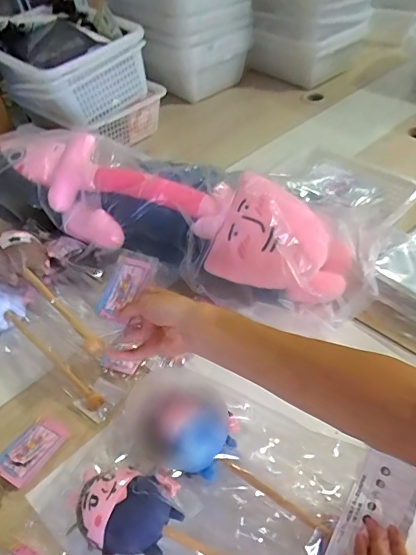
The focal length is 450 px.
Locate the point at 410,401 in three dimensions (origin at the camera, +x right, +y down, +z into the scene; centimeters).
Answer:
(16.8, 10.3, 34.9)

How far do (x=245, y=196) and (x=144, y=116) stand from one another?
2.056 ft

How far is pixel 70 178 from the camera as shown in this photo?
0.807 metres

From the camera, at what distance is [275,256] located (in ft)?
2.134

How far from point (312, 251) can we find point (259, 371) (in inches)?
9.97

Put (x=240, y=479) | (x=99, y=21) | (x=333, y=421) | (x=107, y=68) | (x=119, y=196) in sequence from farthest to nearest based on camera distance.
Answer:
(x=99, y=21) > (x=107, y=68) > (x=119, y=196) > (x=240, y=479) > (x=333, y=421)

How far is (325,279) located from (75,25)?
2.935 feet

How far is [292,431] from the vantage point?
1.887 feet

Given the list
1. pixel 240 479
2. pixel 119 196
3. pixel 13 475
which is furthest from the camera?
pixel 119 196

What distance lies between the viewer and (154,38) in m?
1.299

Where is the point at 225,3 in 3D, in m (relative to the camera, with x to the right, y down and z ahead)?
(0.055, -0.712, 1.272)

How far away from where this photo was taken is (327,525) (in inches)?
18.32

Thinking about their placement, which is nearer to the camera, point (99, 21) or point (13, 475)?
point (13, 475)

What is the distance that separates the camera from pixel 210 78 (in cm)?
137.3

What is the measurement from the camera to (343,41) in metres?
1.536

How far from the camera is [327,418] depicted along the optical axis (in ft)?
1.325

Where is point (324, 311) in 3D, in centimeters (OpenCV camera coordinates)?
(17.1, 5.1, 64.2)

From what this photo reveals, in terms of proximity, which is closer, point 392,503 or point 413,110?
point 392,503

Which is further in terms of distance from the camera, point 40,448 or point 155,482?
point 40,448

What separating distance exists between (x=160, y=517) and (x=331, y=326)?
34.5 cm

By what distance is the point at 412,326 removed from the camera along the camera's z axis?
2.153 ft

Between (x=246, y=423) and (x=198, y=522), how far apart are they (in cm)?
13.6

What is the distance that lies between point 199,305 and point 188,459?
18.7cm
